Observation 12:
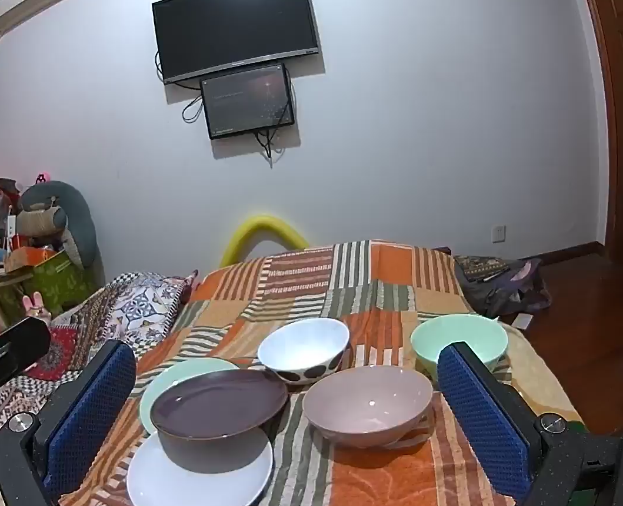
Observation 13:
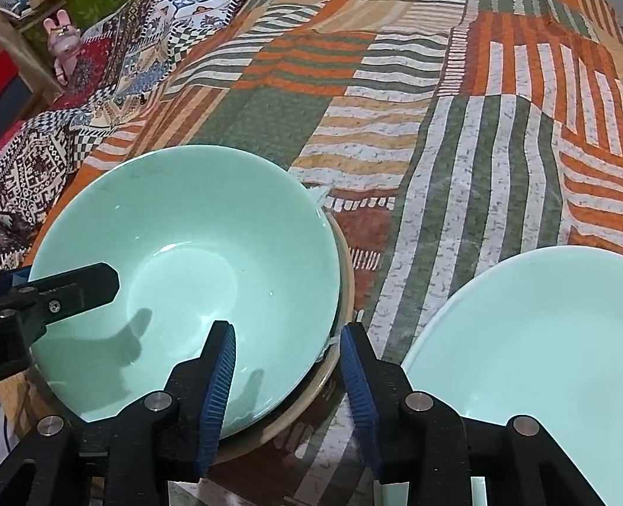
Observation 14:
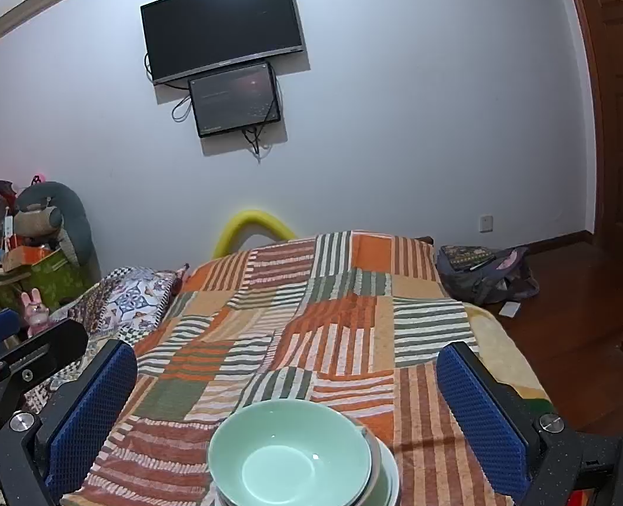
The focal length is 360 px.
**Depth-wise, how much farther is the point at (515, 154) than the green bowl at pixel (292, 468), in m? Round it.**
about 1.43 m

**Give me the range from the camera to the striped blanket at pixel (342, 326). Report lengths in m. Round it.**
about 0.62 m

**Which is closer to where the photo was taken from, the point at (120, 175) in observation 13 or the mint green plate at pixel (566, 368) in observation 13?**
the mint green plate at pixel (566, 368) in observation 13

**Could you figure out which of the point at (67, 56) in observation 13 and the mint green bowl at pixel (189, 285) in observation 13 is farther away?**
the point at (67, 56) in observation 13

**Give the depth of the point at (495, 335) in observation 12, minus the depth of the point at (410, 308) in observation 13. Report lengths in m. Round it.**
0.30 m

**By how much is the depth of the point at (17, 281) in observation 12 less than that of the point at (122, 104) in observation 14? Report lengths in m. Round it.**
0.28 m

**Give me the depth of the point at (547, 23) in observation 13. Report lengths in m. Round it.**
about 0.33 m

